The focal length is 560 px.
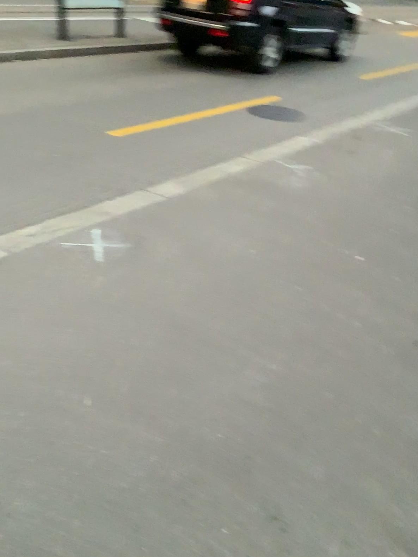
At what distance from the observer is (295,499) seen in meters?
1.68

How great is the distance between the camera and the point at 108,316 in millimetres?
2481

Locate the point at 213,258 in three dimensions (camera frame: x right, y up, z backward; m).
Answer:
(0.03, 0.11, -3.07)

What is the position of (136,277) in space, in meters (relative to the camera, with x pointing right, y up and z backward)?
(-0.36, 0.01, -2.82)

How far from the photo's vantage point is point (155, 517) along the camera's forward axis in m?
1.59

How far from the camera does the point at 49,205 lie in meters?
3.77

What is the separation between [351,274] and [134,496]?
5.92 ft

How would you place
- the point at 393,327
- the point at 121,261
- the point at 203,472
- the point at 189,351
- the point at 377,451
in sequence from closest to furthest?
the point at 203,472
the point at 377,451
the point at 189,351
the point at 393,327
the point at 121,261

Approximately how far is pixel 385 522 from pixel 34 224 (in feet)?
8.60

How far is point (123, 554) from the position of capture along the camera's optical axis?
4.87 feet

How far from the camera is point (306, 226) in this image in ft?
11.6

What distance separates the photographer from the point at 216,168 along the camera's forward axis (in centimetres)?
474

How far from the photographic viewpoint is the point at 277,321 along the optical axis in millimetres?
2544

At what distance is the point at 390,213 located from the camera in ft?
12.9

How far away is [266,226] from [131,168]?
5.28 feet

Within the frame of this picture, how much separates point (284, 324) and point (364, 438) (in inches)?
28.3

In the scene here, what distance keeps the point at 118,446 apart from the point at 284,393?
656mm

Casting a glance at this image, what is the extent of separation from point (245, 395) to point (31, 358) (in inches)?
33.1

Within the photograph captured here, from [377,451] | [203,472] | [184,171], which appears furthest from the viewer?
[184,171]

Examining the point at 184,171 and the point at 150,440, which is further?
the point at 184,171

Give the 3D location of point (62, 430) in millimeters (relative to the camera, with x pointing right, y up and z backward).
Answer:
(-483, -502, -1859)

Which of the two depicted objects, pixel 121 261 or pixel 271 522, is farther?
pixel 121 261
